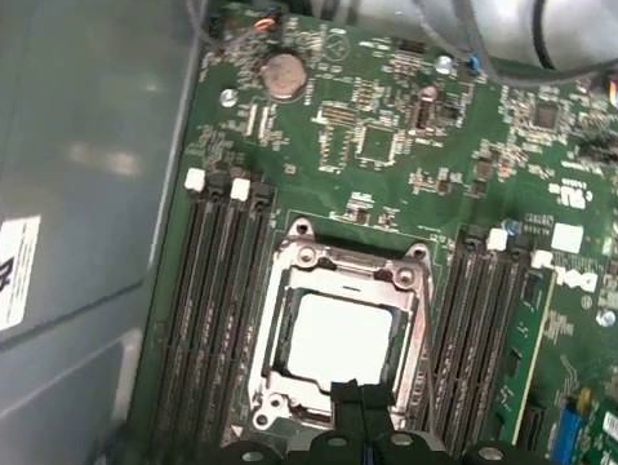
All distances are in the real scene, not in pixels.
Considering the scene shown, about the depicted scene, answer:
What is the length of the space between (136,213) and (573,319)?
20.6 centimetres

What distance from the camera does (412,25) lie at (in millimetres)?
245

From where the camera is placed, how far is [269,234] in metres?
0.245

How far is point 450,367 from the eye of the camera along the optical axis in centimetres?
24.2

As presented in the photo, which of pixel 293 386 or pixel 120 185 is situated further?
pixel 293 386

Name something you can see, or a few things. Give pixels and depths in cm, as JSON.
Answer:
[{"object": "cpu", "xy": [337, 332], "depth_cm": 23.8}]

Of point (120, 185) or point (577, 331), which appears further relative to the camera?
point (577, 331)

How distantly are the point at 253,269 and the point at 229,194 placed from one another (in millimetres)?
37

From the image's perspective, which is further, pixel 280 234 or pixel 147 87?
pixel 280 234

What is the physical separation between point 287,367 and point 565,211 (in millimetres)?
151

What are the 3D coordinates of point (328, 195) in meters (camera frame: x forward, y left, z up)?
(0.242, -0.009, 0.018)

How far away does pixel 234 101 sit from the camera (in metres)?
0.240

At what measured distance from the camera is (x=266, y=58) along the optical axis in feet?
0.762

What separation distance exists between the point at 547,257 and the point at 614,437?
76mm

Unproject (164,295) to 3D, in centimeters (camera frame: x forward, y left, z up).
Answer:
(25.0, 6.9, -3.0)

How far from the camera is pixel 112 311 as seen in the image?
8.33 inches

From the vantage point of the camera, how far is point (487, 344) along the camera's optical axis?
0.239 metres

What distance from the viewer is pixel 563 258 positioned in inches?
9.36
